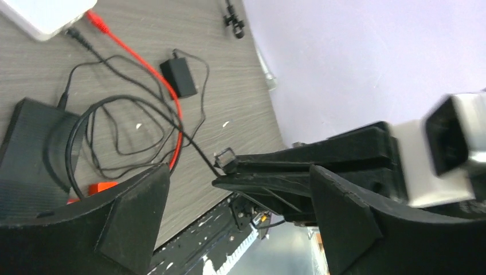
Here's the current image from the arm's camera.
Operator: Teleop here, how wide is the small black adapter near (174, 68) so I can set the jaws? Tell me briefly.
Robot: That'd be about 1.8 in.
Operator: Please estimate the real-world length of the small black adapter near (174, 68), taking its longest visible dimension. Tell me briefly.
Robot: It's about 2.8 in long.
Operator: please estimate depth for the small black adapter near (174, 68)
Tell me briefly.
Robot: The small black adapter near (174, 68) sits about 17.6 in away.
